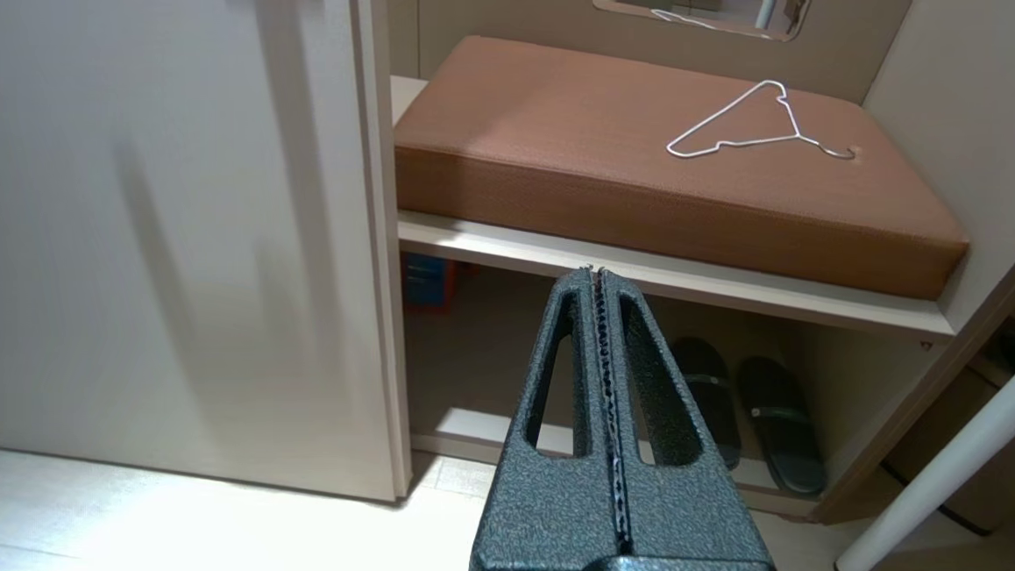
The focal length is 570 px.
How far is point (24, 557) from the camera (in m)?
0.743
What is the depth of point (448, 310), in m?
1.082
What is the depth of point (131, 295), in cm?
62.1
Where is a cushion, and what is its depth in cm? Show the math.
Position in the image: (538, 125)
Edges: (404, 115), (946, 210)
Apparent size = √((946 − 404)² + (210 − 115)²) = 550 px
Physical size ≈ 65.9 cm
Distance from the camera = focal length × physical size / apparent size = 570 × 65.9 / 550 = 68.3 cm
